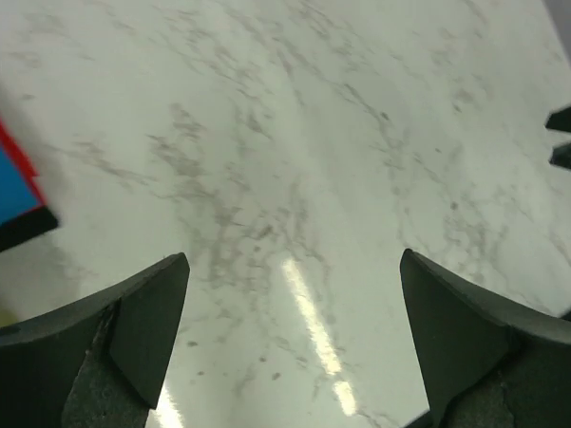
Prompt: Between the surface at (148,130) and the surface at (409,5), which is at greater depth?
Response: the surface at (409,5)

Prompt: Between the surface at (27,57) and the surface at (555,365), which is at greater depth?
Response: the surface at (27,57)

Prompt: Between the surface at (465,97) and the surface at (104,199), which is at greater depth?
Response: the surface at (465,97)

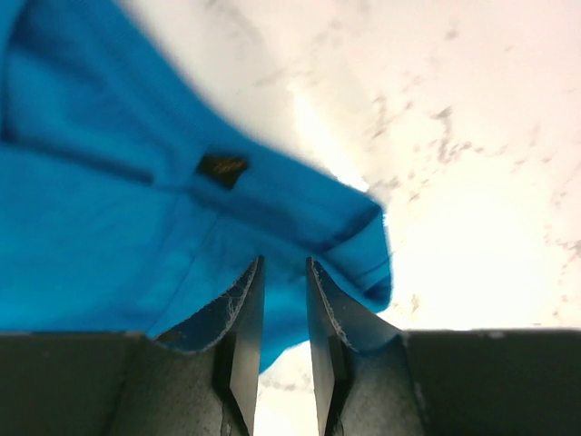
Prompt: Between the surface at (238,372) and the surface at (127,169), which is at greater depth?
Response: the surface at (127,169)

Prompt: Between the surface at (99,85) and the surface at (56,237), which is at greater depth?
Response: the surface at (56,237)

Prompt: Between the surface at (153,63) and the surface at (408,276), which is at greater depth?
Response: the surface at (408,276)

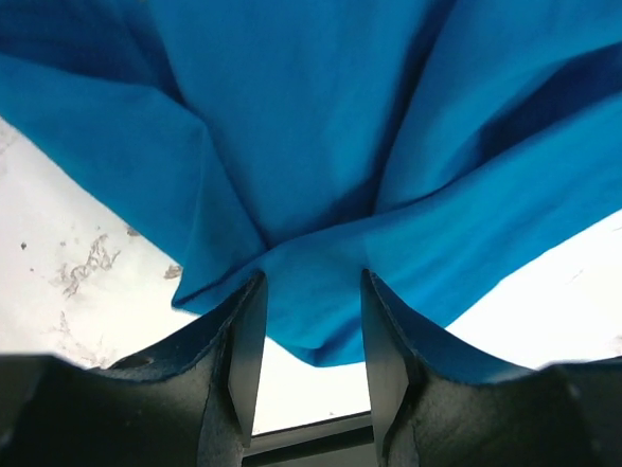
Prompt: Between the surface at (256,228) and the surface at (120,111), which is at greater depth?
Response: the surface at (256,228)

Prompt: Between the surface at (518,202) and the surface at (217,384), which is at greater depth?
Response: the surface at (518,202)

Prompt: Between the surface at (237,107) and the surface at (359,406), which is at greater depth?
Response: the surface at (359,406)

